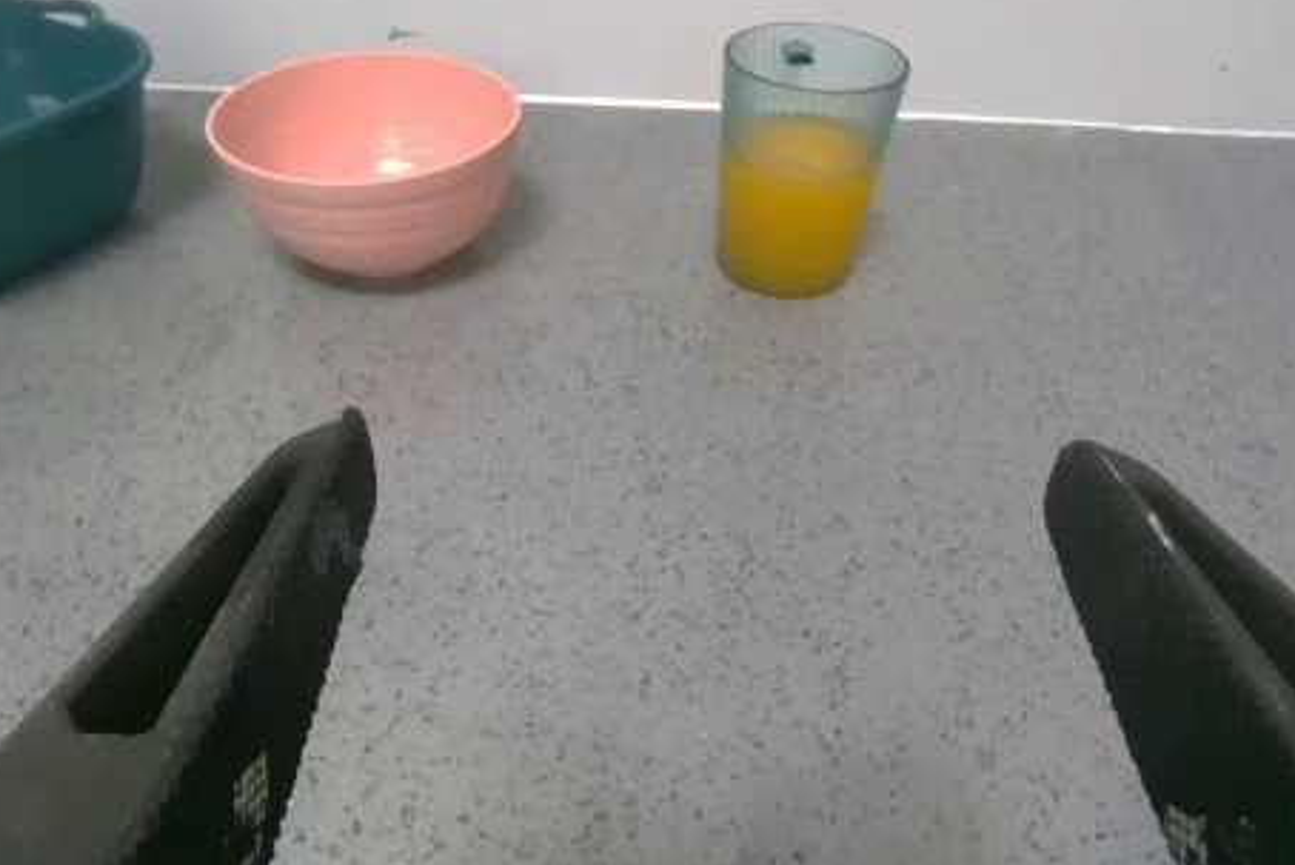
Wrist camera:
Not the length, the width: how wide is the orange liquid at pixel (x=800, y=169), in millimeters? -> 68
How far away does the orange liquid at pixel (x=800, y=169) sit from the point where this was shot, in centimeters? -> 41.8
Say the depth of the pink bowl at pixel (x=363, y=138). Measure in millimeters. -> 509
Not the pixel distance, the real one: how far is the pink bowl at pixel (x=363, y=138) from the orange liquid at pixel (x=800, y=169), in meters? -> 0.247
